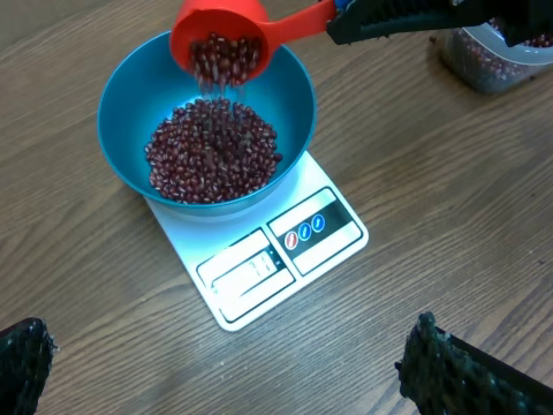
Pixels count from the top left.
Relative to the jaws, the side-to-side position of the light blue bowl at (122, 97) is 92 mm to the left.
Only counting the approach direction, the white scale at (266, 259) is forward of the fingertip plane by 200 mm.
To line up with the white scale, the gripper must shift right.
The gap between the jaw tips and the red scoop is about 198 mm.
The z-distance from the camera to the light blue bowl is 313 mm.
